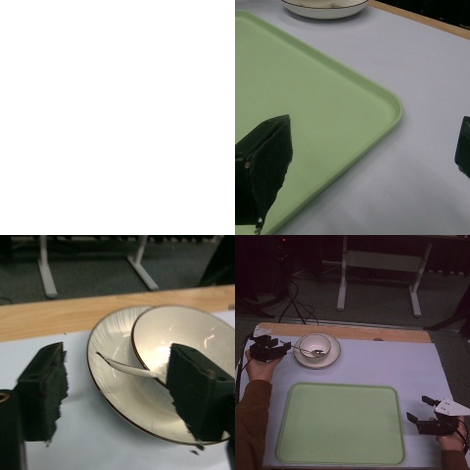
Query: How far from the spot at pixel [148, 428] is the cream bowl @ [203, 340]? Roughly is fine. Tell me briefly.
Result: Looks like 11 centimetres.
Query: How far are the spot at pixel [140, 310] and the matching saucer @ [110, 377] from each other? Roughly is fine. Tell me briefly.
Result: 11 centimetres or so.
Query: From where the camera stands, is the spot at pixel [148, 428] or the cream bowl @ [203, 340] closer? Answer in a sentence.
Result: The spot at pixel [148, 428] is the nearer one.
